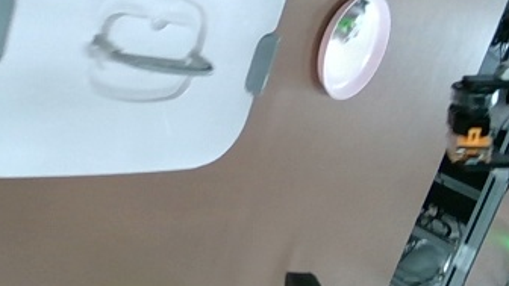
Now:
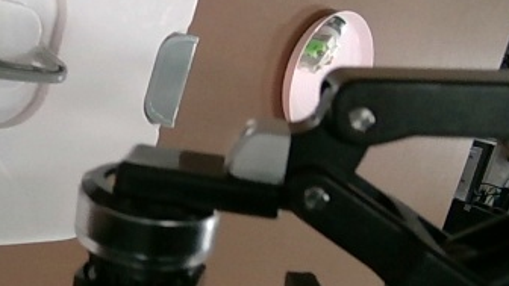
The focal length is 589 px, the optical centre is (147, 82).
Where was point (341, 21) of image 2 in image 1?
[366, 2]
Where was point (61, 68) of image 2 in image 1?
[209, 67]
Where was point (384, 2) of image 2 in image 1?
out of view
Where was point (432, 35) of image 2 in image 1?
[439, 6]
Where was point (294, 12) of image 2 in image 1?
out of view
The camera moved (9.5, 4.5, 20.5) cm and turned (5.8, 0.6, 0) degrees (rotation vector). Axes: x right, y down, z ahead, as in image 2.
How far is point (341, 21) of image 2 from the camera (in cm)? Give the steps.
In image 1: (366, 2)
Lens distortion: small
Without the rotation = (366, 2) rotated by (-5.8, -0.6, 0) degrees = (357, 62)
Parallax in y = 62 − 21 = 41 px
Pixels from centre = 62 − 82 = -20 px
Depth = (focal length × move down − pixels from centre × move ahead) ÷ parallax = (589 × 4.5 − (-20) × 20.5) ÷ 41 = (2650.5 − (-410)) ÷ 41 = 3060.5 ÷ 41 = 74.6 cm
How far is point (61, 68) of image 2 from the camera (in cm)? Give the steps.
In image 1: (209, 67)
Lens distortion: small
Without the rotation = (209, 67) rotated by (-5.8, -0.6, 0) degrees = (203, 127)
Parallax in x = 203 − 61 = 142 px
Pixels from centre = 203 − 147 = 56 px
Depth = (focal length × move right − pixels from centre × move ahead) ÷ parallax = (589 × 9.5 − 56 × 20.5) ÷ 142 = (5595.5 − 1148) ÷ 142 = 4447.5 ÷ 142 = 31.3 cm
